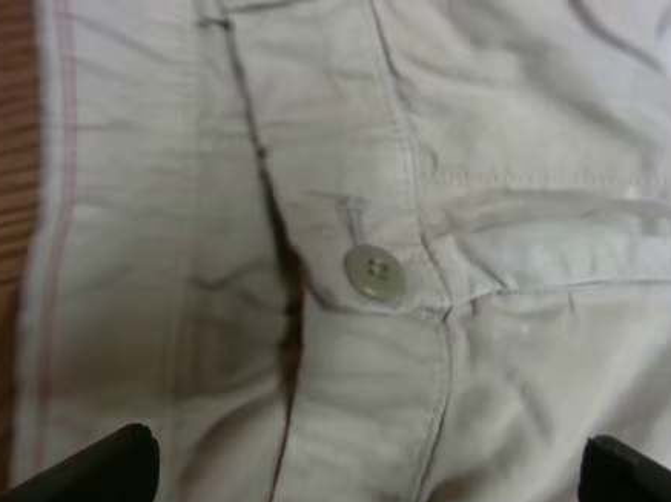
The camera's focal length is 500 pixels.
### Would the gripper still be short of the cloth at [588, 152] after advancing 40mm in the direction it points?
Yes.

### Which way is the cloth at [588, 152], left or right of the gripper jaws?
Right.

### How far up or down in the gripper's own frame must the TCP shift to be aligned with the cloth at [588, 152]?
Up: 38mm.

